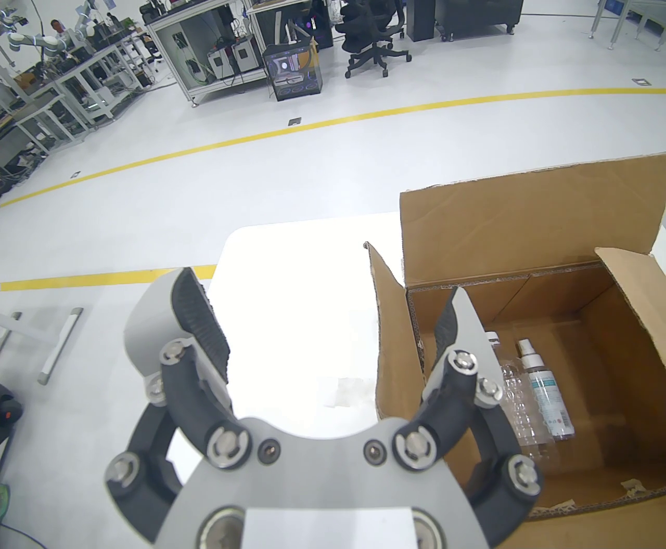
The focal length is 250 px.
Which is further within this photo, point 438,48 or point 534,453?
point 438,48

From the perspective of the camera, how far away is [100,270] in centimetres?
166.4

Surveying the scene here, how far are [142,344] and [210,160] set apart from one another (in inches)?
97.90

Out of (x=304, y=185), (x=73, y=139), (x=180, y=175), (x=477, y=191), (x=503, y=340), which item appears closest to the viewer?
(x=477, y=191)

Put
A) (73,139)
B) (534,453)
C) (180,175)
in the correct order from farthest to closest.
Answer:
(73,139), (180,175), (534,453)

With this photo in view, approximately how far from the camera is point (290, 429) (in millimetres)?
400

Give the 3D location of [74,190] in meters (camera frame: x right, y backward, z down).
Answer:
(-2.644, -2.454, -0.924)

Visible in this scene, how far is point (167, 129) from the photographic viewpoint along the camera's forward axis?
273.6 cm

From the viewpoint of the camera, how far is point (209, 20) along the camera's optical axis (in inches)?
102.26

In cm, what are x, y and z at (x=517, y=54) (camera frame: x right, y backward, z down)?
(191.3, -219.9, -219.5)

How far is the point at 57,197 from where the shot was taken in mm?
2473

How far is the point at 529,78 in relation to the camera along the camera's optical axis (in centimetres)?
193.1

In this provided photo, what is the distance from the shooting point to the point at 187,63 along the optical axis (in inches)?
104.35

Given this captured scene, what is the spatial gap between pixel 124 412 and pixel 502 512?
1552mm

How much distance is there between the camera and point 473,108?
5.972 feet

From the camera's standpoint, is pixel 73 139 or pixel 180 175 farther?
pixel 73 139

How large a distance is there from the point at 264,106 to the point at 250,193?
1379 mm

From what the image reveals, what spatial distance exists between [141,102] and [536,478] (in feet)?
17.410

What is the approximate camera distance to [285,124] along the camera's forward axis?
2219mm

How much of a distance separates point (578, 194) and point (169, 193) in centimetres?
240.7

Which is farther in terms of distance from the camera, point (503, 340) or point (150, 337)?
point (503, 340)

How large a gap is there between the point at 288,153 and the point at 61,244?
2.070 meters

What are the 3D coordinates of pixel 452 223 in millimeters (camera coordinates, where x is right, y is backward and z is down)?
(142, -271, -60)
